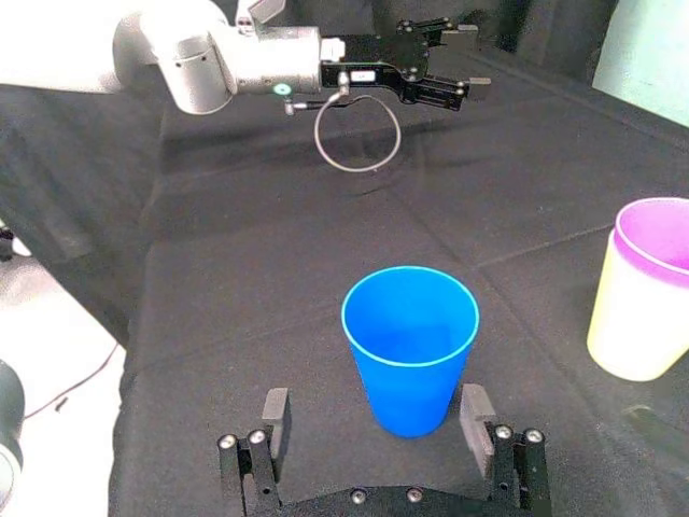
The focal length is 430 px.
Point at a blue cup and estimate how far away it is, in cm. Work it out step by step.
Location: (410, 318)
Edges: (393, 267), (445, 416)
Size in pixels = √((445 - 393)² + (416 - 267)²) = 158 px
Actual size ≈ 8.6 cm
Depth = focal length × actual size / size in pixels = 430 × 8.6 / 158 = 23.4 cm
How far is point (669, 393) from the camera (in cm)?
24.2
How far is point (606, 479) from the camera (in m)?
0.212
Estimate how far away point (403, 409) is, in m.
0.211
